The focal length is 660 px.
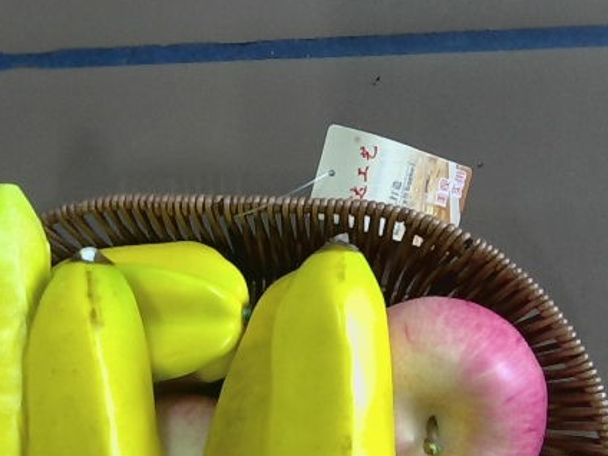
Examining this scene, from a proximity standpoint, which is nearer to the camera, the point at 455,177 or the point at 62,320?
the point at 62,320

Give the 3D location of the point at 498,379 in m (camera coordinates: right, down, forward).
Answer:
(0.067, 0.052, 0.221)

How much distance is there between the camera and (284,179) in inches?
12.92

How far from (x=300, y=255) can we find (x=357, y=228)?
34 mm

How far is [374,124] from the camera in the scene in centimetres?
32.1

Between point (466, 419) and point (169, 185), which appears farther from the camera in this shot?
point (169, 185)

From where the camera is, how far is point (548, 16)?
30.8 cm

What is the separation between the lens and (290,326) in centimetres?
21.8

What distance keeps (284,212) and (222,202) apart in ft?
0.087

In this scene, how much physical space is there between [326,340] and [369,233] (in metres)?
0.083

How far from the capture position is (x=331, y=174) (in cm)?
29.2

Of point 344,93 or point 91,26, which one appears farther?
point 91,26

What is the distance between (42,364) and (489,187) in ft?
0.665

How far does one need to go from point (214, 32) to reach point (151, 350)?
0.546 ft

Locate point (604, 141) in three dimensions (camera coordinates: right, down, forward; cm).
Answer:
(13.9, -4.0, 29.8)

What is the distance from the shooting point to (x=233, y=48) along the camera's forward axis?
1.112 ft

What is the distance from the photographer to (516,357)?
0.229 meters

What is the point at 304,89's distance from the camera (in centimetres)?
33.0

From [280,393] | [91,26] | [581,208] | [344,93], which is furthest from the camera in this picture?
[91,26]

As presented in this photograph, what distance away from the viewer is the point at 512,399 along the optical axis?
221mm

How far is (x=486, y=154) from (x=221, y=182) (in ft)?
0.427

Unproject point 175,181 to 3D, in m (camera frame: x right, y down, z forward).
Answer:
(-0.064, -0.023, 0.340)

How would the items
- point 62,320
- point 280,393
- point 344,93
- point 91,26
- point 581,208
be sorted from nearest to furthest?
point 280,393 → point 62,320 → point 581,208 → point 344,93 → point 91,26
